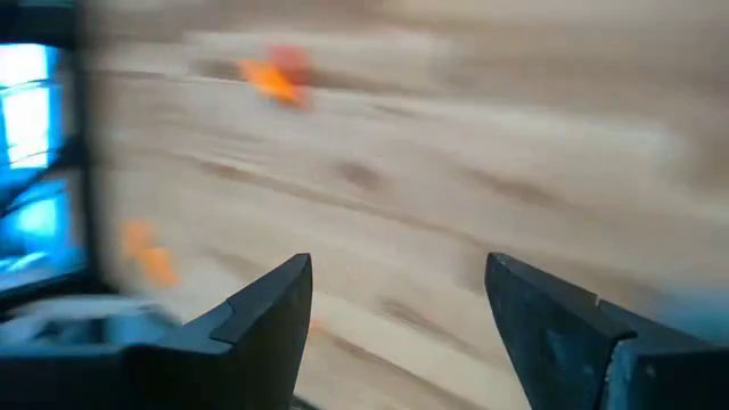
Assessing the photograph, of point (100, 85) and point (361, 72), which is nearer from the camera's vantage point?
point (361, 72)

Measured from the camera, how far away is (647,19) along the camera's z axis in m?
0.198

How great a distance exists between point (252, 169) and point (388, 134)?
15.8 centimetres

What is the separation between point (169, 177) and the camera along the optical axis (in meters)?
0.447

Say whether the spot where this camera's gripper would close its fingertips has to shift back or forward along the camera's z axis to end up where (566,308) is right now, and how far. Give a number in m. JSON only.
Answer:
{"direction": "back", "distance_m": 0.038}

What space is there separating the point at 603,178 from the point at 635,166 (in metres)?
0.017

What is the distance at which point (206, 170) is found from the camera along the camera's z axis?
40.8cm

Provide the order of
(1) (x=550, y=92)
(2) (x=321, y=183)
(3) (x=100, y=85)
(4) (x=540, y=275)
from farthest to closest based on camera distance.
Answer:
(3) (x=100, y=85) > (2) (x=321, y=183) > (1) (x=550, y=92) > (4) (x=540, y=275)

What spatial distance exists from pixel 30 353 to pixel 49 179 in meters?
0.654

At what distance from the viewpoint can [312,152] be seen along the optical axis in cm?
32.8

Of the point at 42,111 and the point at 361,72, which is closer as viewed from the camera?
the point at 361,72

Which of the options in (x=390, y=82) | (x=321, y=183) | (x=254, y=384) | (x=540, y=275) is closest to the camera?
(x=254, y=384)

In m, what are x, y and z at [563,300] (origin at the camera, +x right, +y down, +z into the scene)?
(0.039, 0.019, 0.075)

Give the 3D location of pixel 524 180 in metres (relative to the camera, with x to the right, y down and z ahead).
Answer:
(0.100, -0.017, 0.242)

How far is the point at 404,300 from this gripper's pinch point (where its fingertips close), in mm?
204

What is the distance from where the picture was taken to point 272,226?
1.210ft

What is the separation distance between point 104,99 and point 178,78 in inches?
6.85

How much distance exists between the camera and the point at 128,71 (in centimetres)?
45.7

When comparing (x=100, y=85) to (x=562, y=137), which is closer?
(x=562, y=137)

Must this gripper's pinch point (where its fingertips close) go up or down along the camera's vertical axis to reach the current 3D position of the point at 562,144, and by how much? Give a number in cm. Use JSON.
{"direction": "up", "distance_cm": 5.7}

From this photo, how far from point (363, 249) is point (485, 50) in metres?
0.178

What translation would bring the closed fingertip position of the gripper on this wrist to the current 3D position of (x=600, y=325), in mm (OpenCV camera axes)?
(30, 2, -44)

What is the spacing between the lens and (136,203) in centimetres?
49.7

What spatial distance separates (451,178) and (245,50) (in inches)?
9.22

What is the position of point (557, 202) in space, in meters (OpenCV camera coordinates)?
(0.118, -0.003, 0.234)

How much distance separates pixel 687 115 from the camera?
0.195 m

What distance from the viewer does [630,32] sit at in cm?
20.2
